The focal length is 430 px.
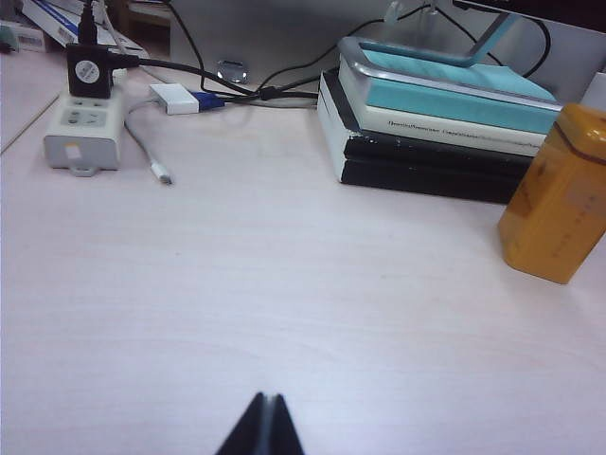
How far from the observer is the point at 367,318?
1.002 feet

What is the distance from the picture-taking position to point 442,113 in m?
0.472

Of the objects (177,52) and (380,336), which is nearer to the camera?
(380,336)

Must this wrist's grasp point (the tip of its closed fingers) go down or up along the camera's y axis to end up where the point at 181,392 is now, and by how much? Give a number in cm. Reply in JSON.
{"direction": "down", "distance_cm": 5.0}

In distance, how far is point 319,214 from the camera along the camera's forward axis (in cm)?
40.1

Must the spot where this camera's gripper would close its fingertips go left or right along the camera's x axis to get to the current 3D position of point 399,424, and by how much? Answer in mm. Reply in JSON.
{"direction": "right", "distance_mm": 59}

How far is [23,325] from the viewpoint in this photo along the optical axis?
0.245 metres

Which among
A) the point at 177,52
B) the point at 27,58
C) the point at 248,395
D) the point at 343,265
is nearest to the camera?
the point at 248,395

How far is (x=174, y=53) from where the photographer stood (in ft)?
2.068

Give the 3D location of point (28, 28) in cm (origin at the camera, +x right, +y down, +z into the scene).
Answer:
(-37.2, -26.4, 56.6)

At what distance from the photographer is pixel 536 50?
666 mm

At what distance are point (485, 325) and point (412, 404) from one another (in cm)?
10.3

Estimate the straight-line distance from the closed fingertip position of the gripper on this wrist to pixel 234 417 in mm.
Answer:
149

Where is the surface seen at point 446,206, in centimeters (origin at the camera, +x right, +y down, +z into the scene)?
(14.7, -2.4, 46.6)

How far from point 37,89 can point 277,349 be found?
0.435m

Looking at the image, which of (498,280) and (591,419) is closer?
(591,419)

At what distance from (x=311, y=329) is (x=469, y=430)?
4.31 inches

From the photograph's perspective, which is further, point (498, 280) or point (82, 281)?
point (498, 280)

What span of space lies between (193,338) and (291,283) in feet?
0.274

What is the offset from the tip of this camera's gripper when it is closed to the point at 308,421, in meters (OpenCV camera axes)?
(0.008, 0.066, 0.138)

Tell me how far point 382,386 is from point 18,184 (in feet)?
1.045

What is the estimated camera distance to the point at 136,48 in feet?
2.002

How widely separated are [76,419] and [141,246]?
0.134m

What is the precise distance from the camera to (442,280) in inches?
14.12

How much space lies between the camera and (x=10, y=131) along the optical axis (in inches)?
16.05

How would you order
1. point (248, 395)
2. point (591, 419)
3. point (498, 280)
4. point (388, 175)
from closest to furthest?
point (248, 395), point (591, 419), point (498, 280), point (388, 175)

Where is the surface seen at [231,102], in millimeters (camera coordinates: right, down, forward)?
(-106, -168, 576)
